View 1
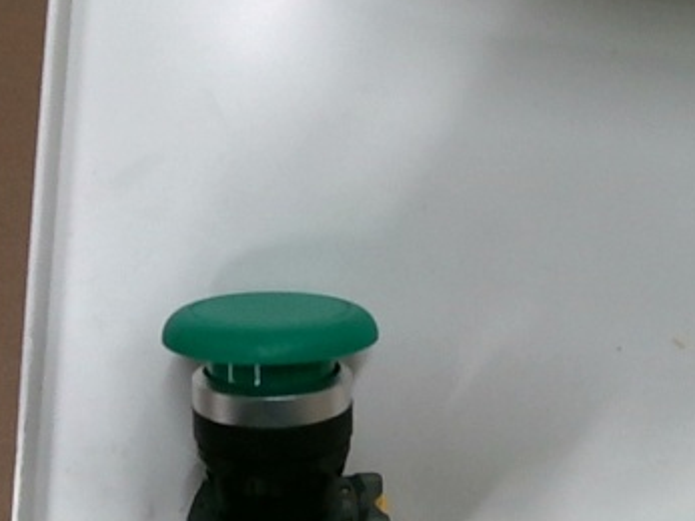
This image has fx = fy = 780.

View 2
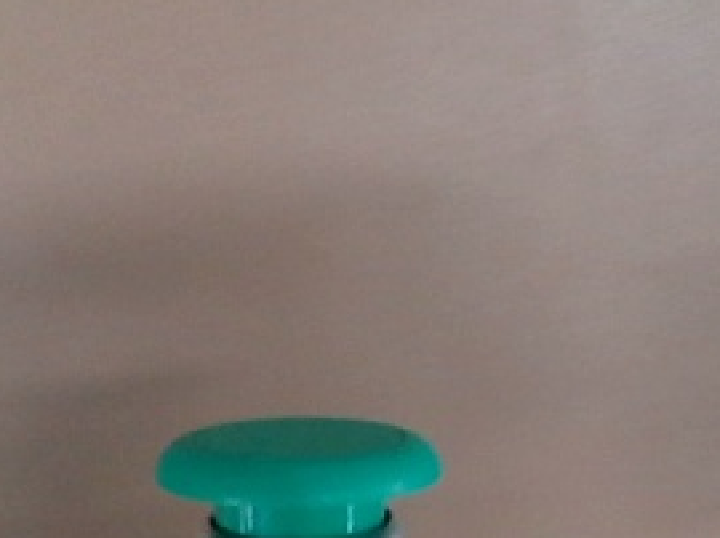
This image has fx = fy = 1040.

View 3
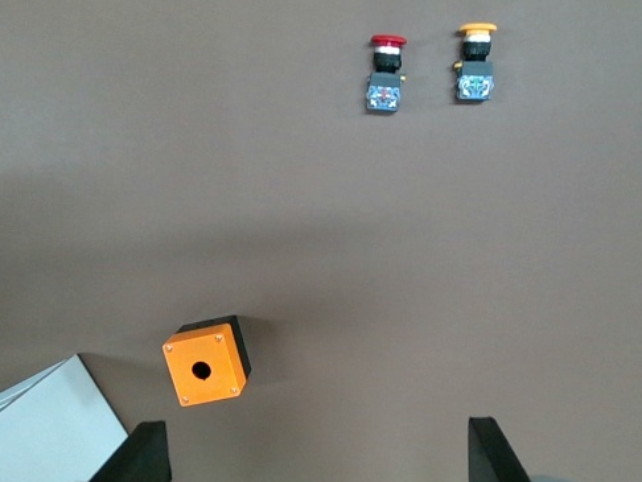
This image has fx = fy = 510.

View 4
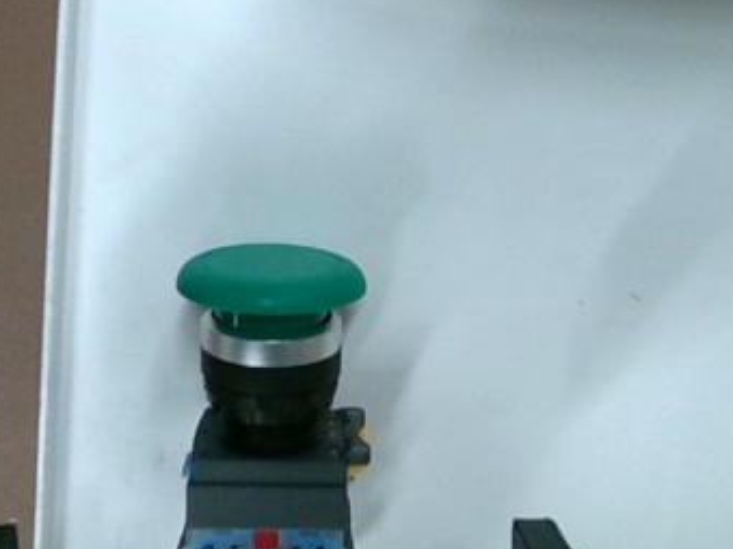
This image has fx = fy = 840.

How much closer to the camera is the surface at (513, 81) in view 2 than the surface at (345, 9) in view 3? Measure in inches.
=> 10.2 inches
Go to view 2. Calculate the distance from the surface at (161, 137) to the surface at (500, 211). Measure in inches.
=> 3.9 inches
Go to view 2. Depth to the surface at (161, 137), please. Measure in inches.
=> 11.8 inches
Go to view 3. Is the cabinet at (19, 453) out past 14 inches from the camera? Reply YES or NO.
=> YES
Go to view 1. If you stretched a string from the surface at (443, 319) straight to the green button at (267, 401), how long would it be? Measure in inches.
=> 2.1 inches
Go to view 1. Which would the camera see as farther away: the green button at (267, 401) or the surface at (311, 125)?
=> the surface at (311, 125)
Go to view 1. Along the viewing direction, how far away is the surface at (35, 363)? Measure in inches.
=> 6.3 inches
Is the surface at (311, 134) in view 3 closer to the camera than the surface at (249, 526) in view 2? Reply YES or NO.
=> NO
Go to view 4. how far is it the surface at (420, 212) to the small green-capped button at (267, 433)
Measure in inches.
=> 2.5 inches
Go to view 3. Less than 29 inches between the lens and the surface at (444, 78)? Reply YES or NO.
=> YES
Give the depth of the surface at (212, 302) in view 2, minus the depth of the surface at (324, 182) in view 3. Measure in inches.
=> -11.4 inches
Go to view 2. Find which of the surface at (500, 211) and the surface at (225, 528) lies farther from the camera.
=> the surface at (500, 211)
